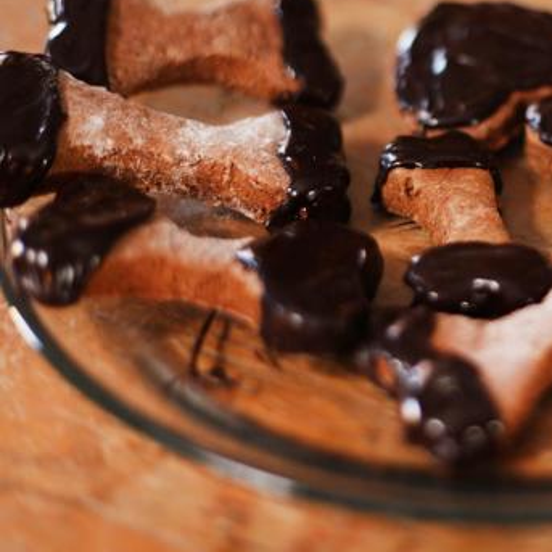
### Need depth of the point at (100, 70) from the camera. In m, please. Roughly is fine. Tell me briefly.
Looks like 0.43 m.

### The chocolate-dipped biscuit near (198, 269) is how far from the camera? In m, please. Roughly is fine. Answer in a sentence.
It's about 0.38 m away.

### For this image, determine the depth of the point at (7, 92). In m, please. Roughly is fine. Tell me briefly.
0.40 m or so.

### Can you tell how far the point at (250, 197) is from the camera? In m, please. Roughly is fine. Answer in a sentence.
I'd say 0.41 m.

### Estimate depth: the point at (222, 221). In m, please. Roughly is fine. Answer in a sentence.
It's roughly 0.42 m from the lens.

